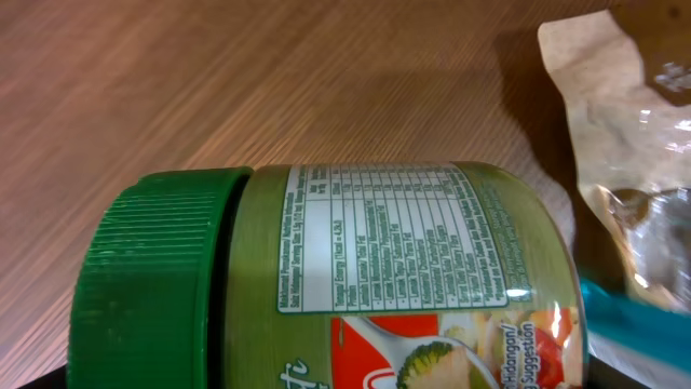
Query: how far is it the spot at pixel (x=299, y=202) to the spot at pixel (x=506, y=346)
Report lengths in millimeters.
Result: 46
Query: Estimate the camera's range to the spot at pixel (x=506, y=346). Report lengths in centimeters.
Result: 5.8
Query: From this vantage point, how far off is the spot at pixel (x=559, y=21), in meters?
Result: 0.189
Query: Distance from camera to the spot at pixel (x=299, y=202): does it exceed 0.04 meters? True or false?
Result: true
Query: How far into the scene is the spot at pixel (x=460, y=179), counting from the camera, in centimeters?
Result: 8.0
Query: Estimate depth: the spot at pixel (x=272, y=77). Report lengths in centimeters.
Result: 19.4
